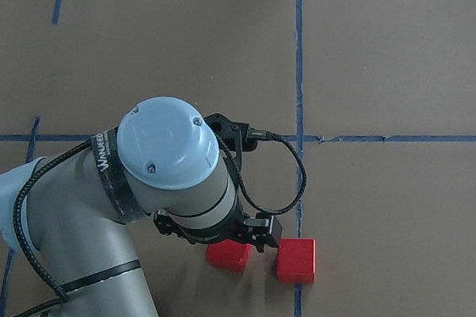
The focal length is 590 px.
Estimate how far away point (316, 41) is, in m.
0.962
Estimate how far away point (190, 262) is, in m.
0.827
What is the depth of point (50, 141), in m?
0.892
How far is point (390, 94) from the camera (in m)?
0.928
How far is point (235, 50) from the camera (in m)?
0.949
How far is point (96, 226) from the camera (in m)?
0.500
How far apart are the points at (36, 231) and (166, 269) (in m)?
0.337
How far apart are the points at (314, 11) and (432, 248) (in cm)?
44.2
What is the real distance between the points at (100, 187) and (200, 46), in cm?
52.0
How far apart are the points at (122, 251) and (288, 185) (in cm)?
38.6
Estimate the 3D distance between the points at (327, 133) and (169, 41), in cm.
30.5
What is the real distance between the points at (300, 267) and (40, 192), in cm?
36.6
